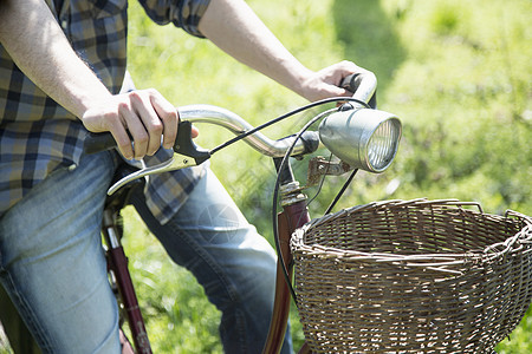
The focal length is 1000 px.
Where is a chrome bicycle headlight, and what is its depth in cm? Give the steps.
Pixel: (362, 137)
Opposite edges: (319, 129), (397, 145)
Apparent size = √((397 − 319)² + (145 − 129)²) = 80 px
True size ≈ 8.9 cm
Distance = focal length × true size / apparent size = 1000 × 8.9 / 80 = 111.2 cm
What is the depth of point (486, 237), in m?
1.217
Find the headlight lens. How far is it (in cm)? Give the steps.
Pixel: (383, 144)
Opposite edges: (374, 170), (393, 119)
Apparent size = √((393 − 374)² + (170 − 119)²) = 54 px
True size ≈ 6.1 cm
Distance = focal length × true size / apparent size = 1000 × 6.1 / 54 = 113.0 cm
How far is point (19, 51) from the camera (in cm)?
120.9
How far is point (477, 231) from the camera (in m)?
1.226
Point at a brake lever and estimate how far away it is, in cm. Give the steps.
Pixel: (176, 159)
Opposite edges: (108, 194), (195, 144)
Apparent size = √((195 − 108)² + (194 − 144)²) = 100 px
True size ≈ 11.4 cm
Distance = focal length × true size / apparent size = 1000 × 11.4 / 100 = 114.0 cm
